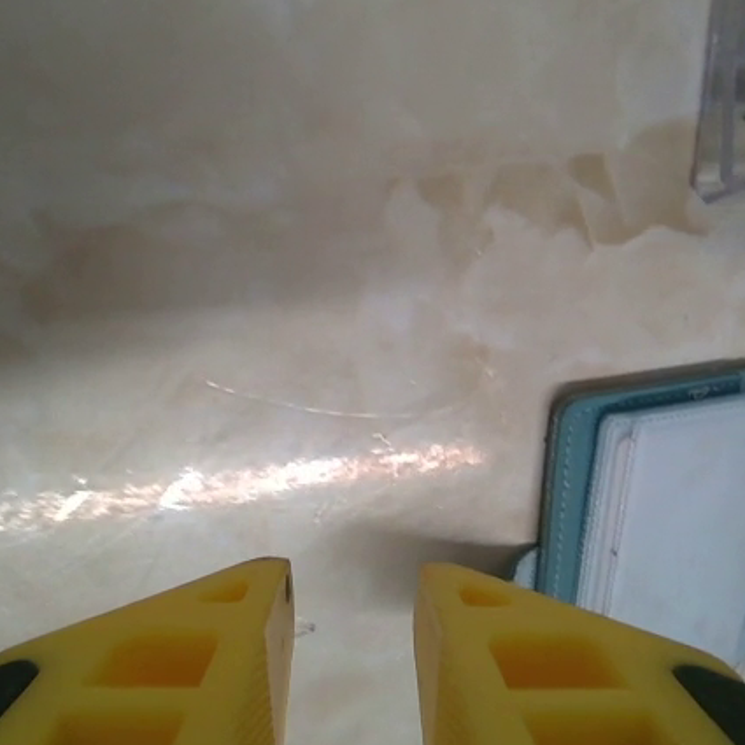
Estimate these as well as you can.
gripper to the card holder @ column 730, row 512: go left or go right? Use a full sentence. Measured against the claw, the card holder @ column 730, row 512 lies right.
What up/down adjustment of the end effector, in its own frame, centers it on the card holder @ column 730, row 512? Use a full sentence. The gripper's vertical error to the card holder @ column 730, row 512, expressed in its own frame, is 51 mm down.
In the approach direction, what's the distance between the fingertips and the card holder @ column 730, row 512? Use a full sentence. The forward distance from the fingertips along the gripper's pointing direction to the card holder @ column 730, row 512 is 79 mm.
